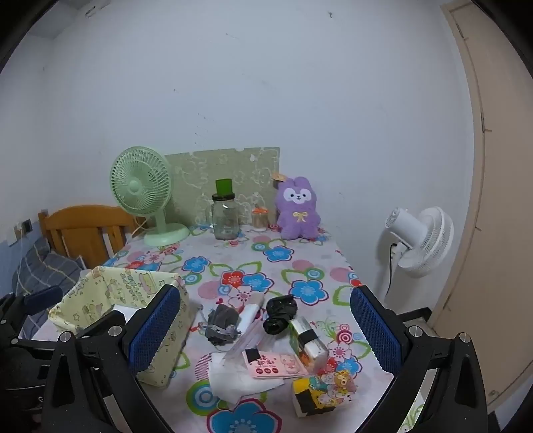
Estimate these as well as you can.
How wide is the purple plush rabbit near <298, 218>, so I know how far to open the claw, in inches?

That'd be about 4.8 inches.

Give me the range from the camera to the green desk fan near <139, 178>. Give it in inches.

I'd estimate 19.0 inches.

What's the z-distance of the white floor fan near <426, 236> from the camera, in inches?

About 22.2 inches from the camera.

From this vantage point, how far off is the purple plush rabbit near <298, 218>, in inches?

About 24.4 inches from the camera.

